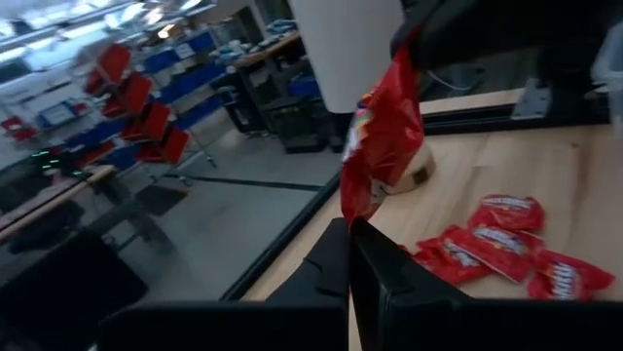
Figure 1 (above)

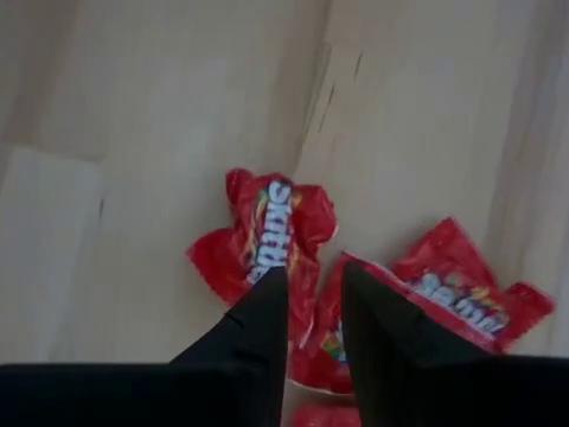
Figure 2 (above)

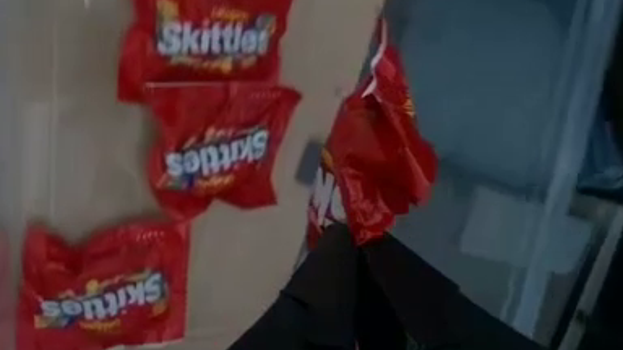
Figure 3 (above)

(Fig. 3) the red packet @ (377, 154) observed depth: 9.7 cm.
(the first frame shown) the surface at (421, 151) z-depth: 58.6 cm.
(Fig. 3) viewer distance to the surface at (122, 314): 25.4 cm.
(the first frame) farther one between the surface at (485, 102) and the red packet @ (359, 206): The surface at (485, 102).
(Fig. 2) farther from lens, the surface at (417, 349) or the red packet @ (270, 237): The red packet @ (270, 237).
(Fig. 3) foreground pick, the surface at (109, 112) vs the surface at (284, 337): The surface at (284, 337).
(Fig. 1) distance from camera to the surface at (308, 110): 297.1 cm.
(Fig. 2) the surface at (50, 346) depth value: 17.4 cm.
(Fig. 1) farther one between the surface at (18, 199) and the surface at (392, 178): The surface at (18, 199).
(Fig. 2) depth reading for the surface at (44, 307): 17.4 cm.
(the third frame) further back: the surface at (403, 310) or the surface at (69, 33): The surface at (69, 33).
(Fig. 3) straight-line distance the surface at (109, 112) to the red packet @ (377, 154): 18.2 cm.
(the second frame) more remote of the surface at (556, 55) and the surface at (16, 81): The surface at (556, 55).
